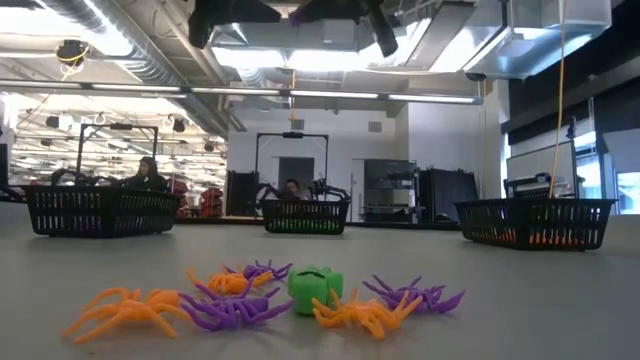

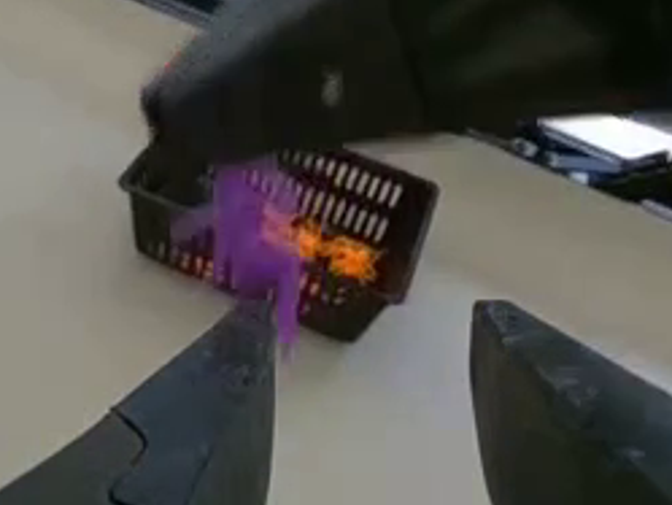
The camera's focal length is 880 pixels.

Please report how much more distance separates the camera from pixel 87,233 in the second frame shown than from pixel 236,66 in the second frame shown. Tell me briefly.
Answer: Looks like 349 millimeters.
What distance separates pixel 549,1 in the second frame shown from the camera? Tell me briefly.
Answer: Estimated at 122 millimeters.
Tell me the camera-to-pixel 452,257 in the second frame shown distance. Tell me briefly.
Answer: About 542 millimeters from the camera.
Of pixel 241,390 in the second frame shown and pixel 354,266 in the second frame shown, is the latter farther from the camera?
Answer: Yes
